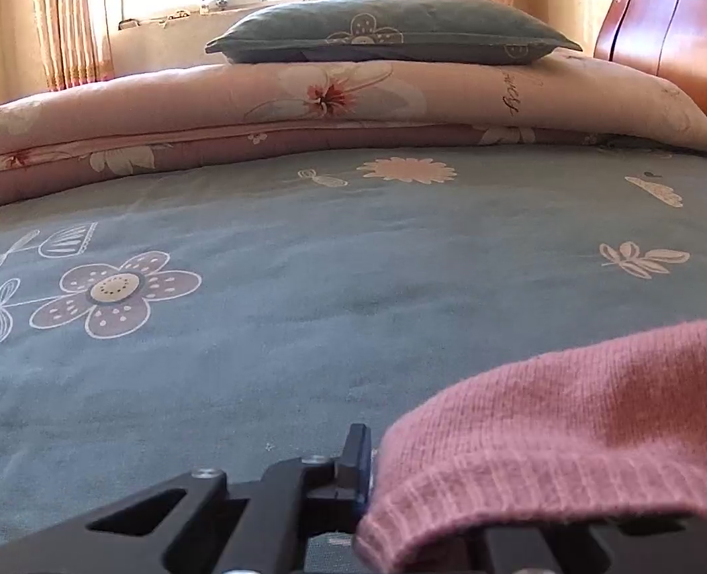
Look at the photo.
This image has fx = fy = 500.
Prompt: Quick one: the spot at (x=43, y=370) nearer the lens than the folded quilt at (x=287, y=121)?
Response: yes

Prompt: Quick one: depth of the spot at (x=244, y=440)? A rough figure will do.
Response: 28 cm

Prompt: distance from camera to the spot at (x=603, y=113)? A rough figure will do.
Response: 89 cm

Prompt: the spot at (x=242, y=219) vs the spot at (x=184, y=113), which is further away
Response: the spot at (x=184, y=113)

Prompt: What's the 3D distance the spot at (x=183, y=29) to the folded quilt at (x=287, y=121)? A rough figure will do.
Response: 170 cm

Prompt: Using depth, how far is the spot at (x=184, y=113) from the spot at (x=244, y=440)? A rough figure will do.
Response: 72 cm

